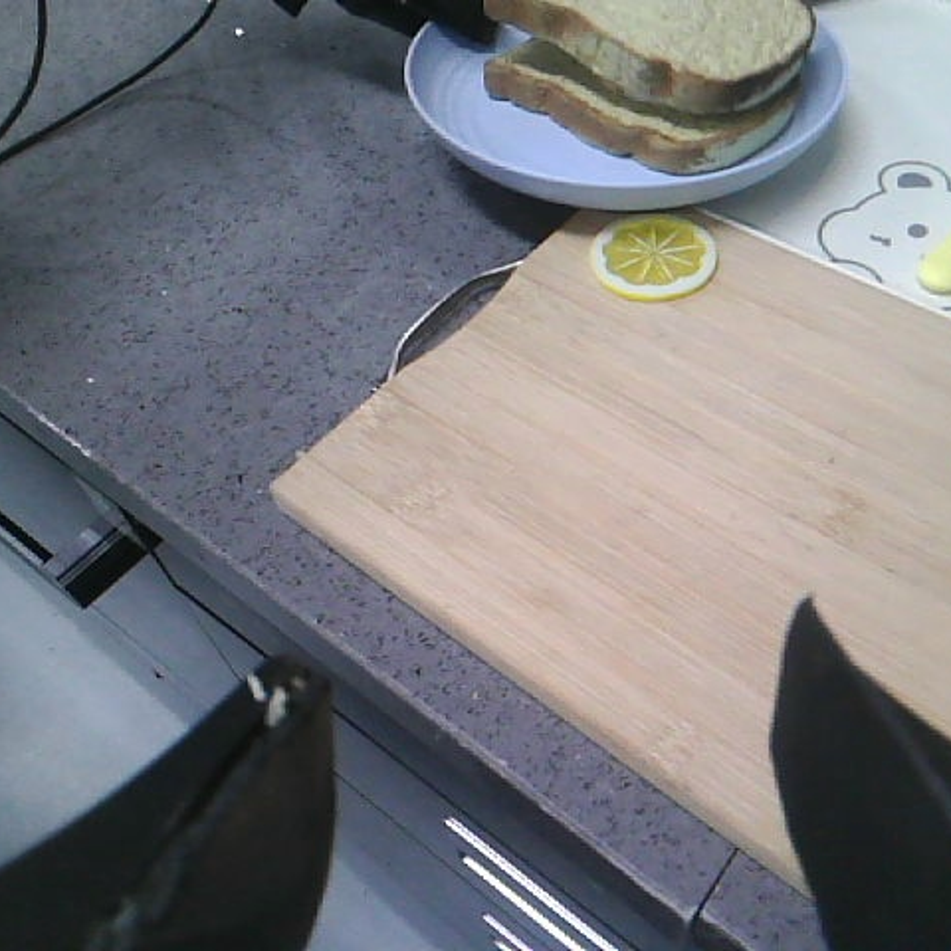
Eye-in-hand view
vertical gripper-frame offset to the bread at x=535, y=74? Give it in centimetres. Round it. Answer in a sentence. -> To line the gripper up with the bread at x=535, y=74 in its own frame, it must move 8 cm up.
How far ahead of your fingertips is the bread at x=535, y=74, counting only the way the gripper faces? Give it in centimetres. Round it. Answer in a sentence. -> The approach-axis offset between the TCP and the bread at x=535, y=74 is 44 cm.
